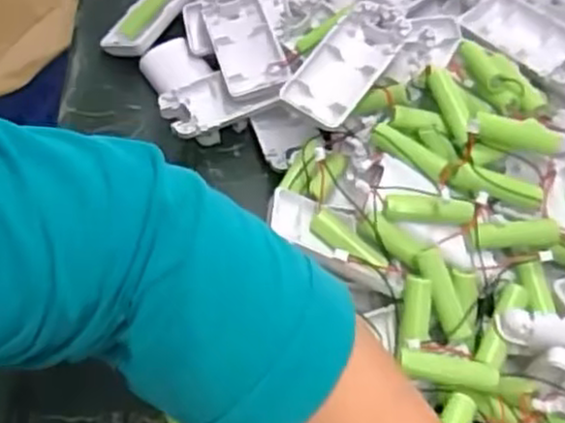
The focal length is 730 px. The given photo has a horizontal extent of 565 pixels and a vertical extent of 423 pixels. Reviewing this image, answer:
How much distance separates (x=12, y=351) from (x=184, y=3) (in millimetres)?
338

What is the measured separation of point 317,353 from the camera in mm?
304

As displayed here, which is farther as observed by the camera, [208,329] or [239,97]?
[239,97]

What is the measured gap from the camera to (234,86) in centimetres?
50.3

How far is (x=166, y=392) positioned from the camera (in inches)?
12.38

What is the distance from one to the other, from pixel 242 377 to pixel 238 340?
1.5 centimetres

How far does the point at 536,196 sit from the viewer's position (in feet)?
1.402

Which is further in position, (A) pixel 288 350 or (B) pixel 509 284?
(B) pixel 509 284

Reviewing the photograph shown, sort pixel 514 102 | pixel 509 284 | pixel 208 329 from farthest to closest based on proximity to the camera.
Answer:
1. pixel 514 102
2. pixel 509 284
3. pixel 208 329

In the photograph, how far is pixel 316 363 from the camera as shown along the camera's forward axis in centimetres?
30.4

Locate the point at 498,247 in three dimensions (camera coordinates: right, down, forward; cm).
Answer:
(11.9, 1.8, 42.4)

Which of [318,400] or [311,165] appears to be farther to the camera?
[311,165]

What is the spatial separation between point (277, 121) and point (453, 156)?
0.141 m

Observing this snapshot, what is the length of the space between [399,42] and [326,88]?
2.21 inches

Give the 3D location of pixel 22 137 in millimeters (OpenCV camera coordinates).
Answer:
(-103, -29, 281)

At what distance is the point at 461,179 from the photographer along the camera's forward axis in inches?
16.97

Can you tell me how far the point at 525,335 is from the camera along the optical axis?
15.56 inches

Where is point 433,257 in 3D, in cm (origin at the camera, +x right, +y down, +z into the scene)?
(8.0, 2.3, 40.7)

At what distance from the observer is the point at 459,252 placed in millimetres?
432

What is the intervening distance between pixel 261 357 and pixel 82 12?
383mm

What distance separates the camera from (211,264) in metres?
0.301

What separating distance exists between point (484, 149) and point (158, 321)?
23.1 cm

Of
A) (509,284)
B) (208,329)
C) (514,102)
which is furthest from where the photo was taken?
(514,102)
